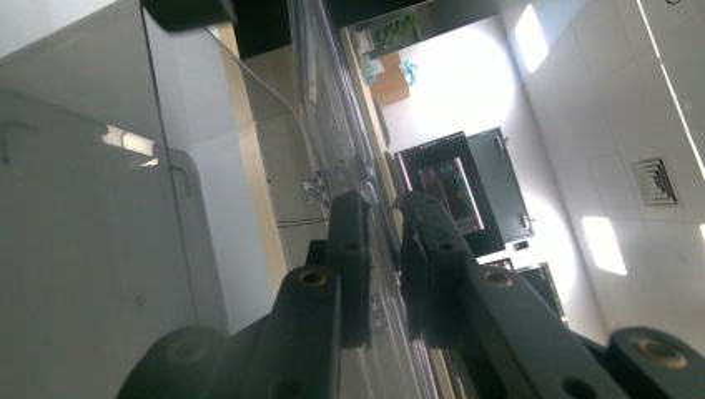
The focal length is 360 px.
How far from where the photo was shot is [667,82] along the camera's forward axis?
2.42m

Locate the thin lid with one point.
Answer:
(325, 107)

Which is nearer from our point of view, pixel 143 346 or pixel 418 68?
pixel 143 346

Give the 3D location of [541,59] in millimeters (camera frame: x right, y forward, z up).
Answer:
(1951, 3699, 1441)

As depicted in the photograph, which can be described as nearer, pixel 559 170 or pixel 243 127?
pixel 243 127

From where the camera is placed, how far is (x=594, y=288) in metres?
3.83

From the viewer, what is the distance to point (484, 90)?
4160 millimetres

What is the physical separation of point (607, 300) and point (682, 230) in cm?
137.6

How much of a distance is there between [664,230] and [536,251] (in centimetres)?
129.2

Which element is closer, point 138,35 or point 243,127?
point 138,35

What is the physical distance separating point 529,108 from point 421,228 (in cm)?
459.5

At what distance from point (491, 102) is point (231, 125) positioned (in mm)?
4353

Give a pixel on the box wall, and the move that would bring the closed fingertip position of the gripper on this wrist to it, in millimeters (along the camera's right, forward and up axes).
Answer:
(100, 216), offset (-149, 88, -4)

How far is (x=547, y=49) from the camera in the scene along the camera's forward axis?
3.54 m

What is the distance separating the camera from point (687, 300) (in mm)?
2774

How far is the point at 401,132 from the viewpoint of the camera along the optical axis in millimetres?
4258

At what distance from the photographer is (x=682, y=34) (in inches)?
87.82

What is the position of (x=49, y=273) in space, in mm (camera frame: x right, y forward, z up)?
(-140, 166, -35)

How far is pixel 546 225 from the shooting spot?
397.9cm
